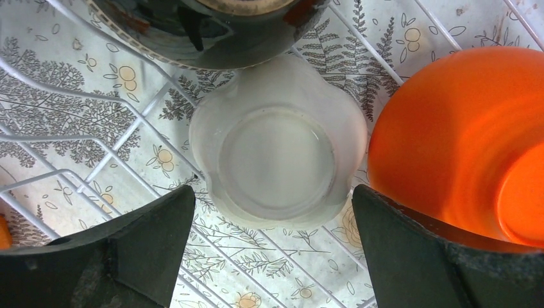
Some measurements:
Q1. For alignment with the bright orange bowl at 462,128, what lateral step should the arm take, in inches? Digits only. Use signs: + is right.
A1. 3.0

Q2. For alignment with the glossy dark brown bowl at 212,33, what lateral step should the arm take, in inches? Digits only. Positive means right.
A2. -0.7

Q3. For alignment with the cream scalloped bowl at 279,163, what lateral step should the arm take, in inches? Digits only. Positive means right.
A3. 0.1

